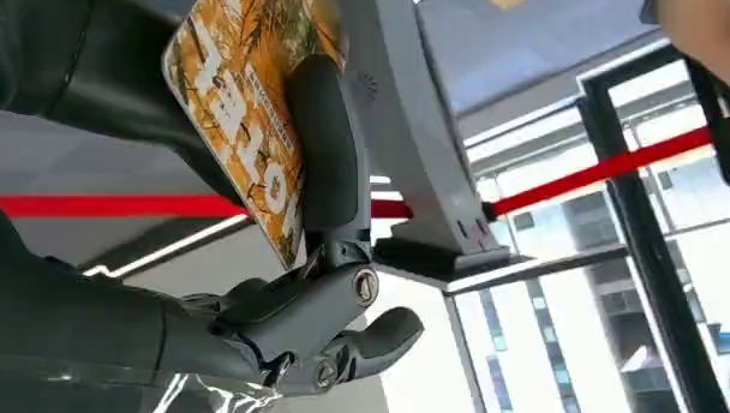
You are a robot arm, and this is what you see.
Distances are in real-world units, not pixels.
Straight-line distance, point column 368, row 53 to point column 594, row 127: 2426 millimeters.
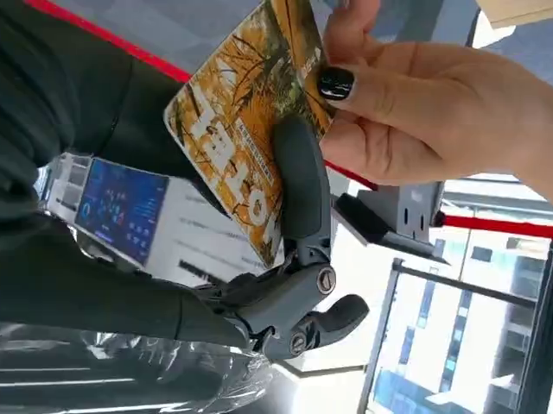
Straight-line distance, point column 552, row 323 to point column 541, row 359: 265 millimeters.
